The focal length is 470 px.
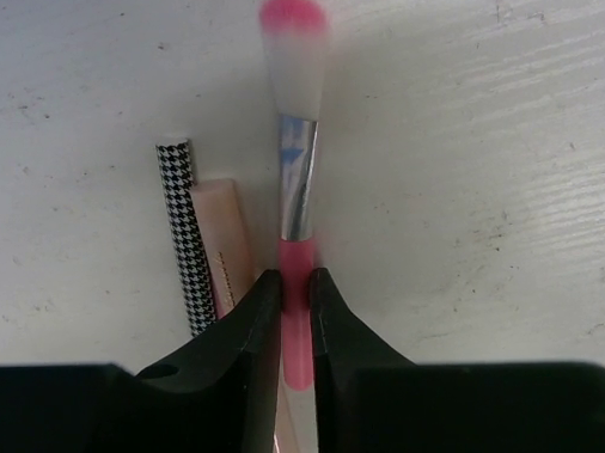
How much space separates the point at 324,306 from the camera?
0.352ft

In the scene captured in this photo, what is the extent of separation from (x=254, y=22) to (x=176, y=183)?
0.171 feet

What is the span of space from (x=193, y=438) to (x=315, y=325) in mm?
54

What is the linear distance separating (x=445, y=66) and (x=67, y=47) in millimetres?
106

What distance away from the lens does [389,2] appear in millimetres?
117

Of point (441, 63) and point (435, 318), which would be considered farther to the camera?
point (435, 318)

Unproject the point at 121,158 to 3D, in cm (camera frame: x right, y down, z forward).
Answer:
(-5.6, -2.1, 14.7)

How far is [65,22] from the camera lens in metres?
0.133

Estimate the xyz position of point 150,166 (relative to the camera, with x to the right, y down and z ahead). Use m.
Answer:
(-0.047, -0.018, 0.147)

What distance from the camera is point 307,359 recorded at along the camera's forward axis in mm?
164

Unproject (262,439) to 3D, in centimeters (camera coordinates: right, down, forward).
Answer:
(-0.8, 4.1, 9.2)

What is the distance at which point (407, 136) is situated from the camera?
0.424 feet

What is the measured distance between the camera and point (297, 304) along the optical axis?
154 mm

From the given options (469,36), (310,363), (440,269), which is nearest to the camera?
(469,36)

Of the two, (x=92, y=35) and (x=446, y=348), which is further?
(x=446, y=348)

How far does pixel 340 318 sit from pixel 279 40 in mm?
75

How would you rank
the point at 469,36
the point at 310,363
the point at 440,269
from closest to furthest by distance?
the point at 469,36, the point at 440,269, the point at 310,363

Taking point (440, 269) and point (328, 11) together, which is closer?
point (328, 11)

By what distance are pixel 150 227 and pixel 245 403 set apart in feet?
0.317

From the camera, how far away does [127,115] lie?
0.463 ft

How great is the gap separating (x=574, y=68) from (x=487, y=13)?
2.6 cm

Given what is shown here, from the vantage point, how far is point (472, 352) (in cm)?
15.4

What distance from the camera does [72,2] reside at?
0.428ft
